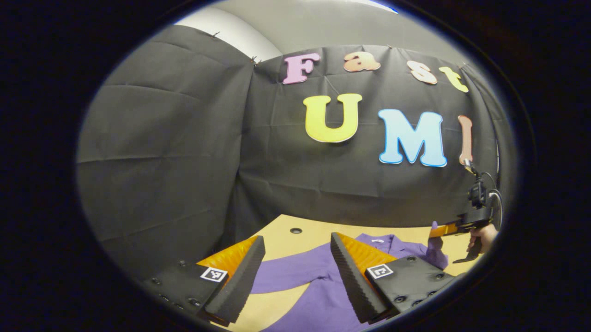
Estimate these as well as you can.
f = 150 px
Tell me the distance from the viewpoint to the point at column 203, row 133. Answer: It's roughly 53 centimetres from the lens.
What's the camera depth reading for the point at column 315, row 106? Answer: Looks like 54 centimetres.
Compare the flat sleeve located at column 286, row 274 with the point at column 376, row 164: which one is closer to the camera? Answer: The flat sleeve located at column 286, row 274 is the nearer one.
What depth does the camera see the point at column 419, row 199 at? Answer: The camera is 39 centimetres from the point at column 419, row 199.
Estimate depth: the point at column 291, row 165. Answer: 59 centimetres from the camera.
